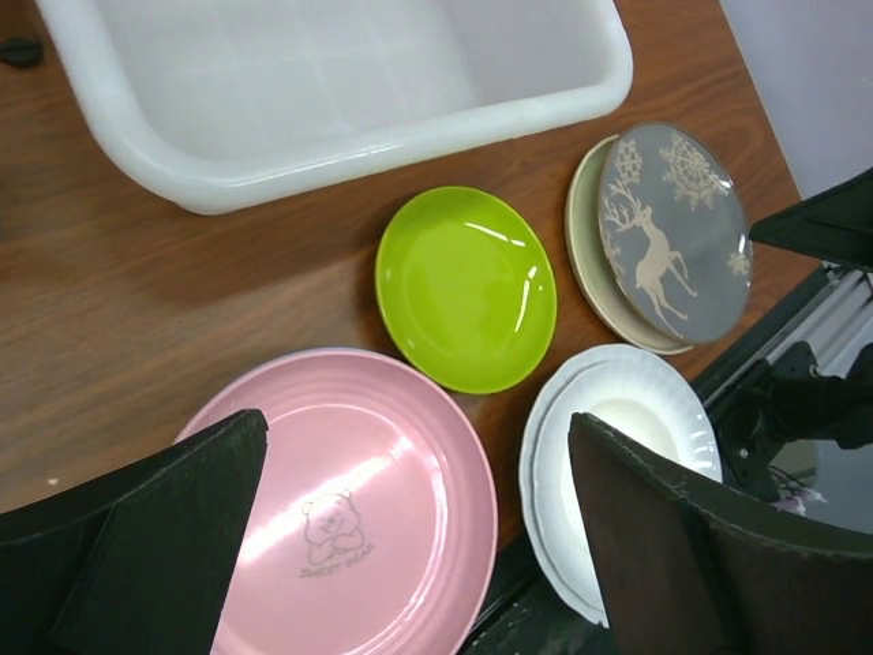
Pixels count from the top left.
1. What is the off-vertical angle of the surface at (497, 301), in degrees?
88
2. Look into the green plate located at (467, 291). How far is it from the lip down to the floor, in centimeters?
1.5
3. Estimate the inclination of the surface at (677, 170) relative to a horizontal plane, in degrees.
10
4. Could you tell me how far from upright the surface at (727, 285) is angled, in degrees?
76
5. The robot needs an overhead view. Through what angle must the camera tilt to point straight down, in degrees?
29
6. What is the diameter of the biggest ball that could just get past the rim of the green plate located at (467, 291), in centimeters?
13.8
